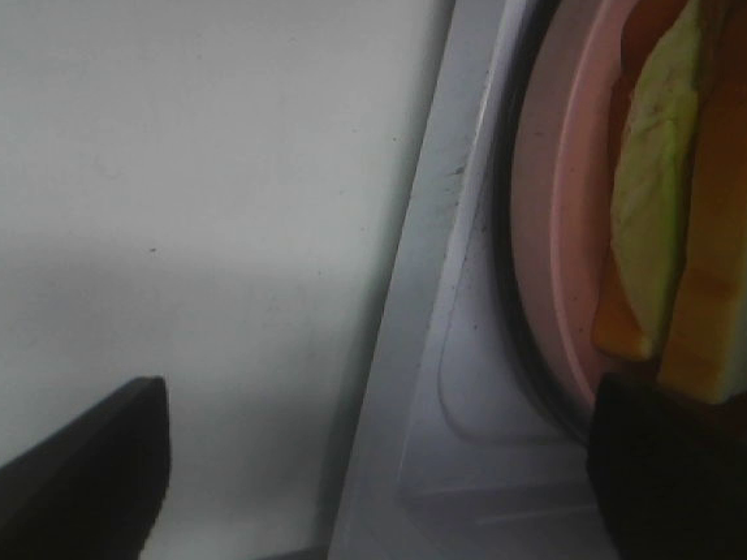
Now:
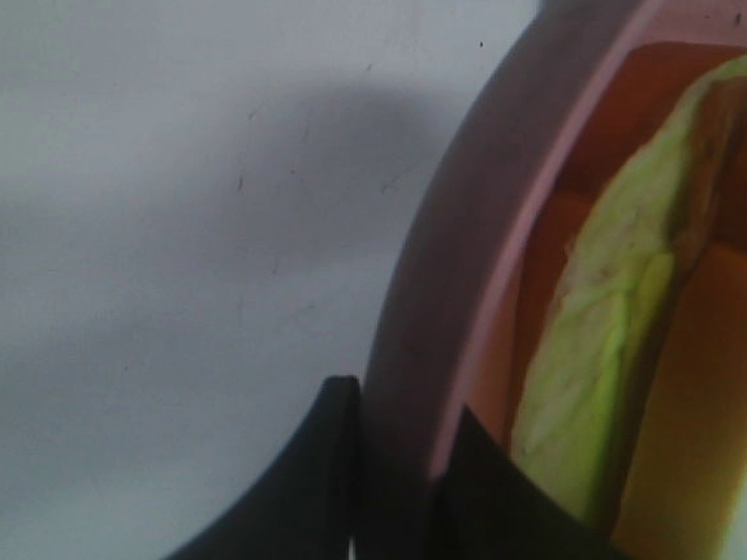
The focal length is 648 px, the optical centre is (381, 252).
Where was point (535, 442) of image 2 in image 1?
moved
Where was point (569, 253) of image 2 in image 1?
moved
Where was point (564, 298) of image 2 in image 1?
moved
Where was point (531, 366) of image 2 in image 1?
moved
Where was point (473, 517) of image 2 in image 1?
on the gripper
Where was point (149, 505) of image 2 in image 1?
out of view
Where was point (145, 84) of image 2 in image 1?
out of view
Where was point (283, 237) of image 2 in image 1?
out of view
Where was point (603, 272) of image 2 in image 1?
moved
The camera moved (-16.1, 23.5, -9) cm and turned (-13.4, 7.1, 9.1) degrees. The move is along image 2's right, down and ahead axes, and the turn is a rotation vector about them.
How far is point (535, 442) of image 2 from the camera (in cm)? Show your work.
Match in image 1: it moved, so can't triangulate
Estimated depth ≈ 11.4 cm
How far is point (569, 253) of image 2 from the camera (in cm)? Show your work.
Match in image 1: it moved, so can't triangulate
Estimated depth ≈ 10.7 cm
